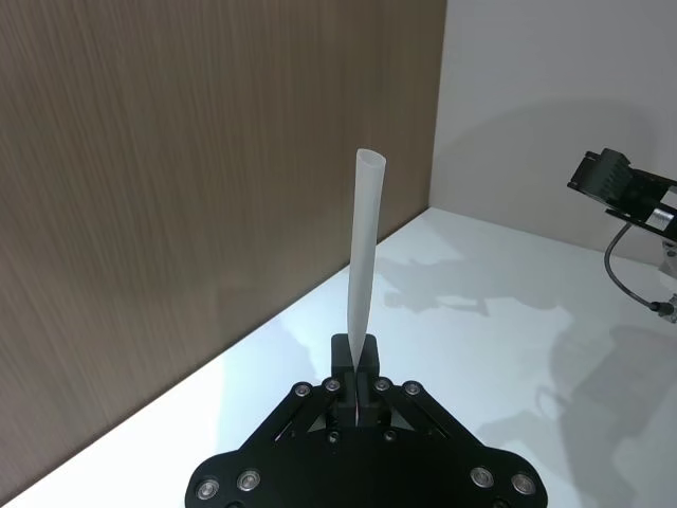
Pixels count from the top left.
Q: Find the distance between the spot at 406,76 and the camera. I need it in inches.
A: 25.3
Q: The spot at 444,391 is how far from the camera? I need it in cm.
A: 44.4
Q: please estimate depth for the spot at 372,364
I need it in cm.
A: 16.3
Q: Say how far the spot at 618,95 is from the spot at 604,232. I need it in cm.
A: 21.5
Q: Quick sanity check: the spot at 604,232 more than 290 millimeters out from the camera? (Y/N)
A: Y
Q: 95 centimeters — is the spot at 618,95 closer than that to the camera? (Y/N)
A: Y
